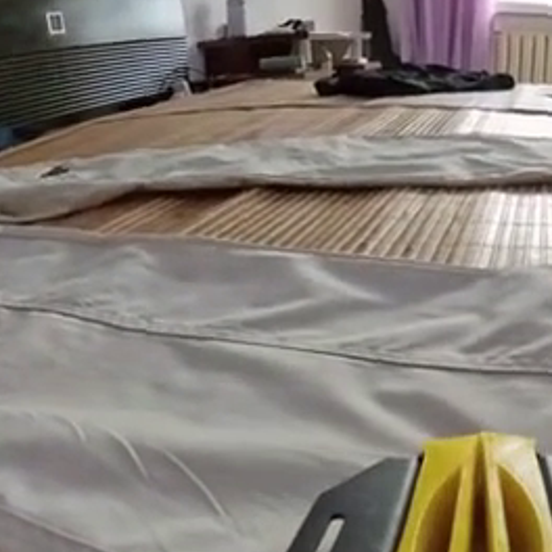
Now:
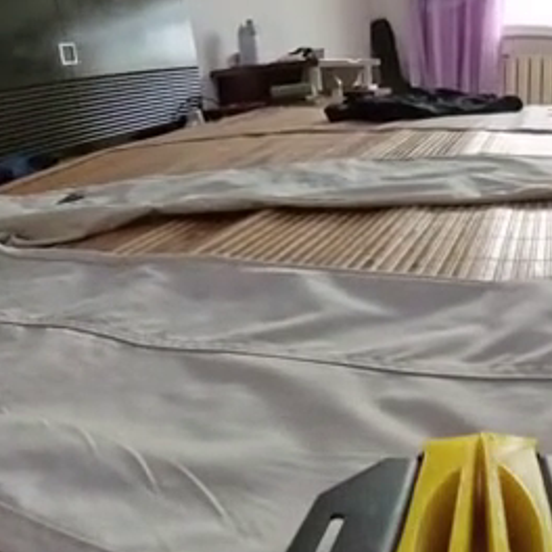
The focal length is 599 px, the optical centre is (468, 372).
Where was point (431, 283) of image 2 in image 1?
[424, 269]
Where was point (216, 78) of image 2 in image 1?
[204, 49]
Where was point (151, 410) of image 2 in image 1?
[142, 400]
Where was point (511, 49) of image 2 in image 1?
[503, 25]
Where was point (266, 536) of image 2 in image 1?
[265, 536]
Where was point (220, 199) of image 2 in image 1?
[208, 176]
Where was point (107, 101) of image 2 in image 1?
[92, 73]
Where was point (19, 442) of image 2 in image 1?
[7, 434]
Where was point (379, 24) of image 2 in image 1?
out of view
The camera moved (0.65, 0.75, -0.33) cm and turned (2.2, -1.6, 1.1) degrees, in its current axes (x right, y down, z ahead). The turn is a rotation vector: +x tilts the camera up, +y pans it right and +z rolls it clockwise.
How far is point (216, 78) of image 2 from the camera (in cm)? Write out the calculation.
Match in image 1: (204, 49)
Lens distortion: too large to triangulate
Estimated depth ≈ 246.6 cm
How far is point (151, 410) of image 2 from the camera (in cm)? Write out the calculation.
Match in image 1: (142, 400)
Lens distortion: too large to triangulate
Estimated depth ≈ 25.4 cm
